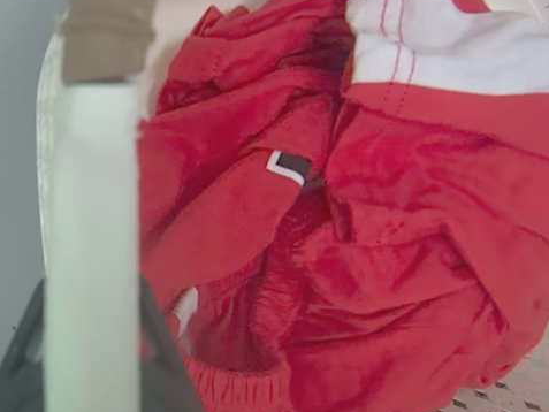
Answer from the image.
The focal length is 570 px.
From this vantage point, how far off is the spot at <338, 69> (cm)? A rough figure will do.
24
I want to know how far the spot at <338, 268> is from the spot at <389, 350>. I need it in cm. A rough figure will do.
4
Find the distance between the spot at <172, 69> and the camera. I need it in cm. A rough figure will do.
24
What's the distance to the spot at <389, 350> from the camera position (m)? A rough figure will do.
0.22
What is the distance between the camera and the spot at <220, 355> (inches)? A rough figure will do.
9
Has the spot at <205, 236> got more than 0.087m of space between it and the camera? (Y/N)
Y
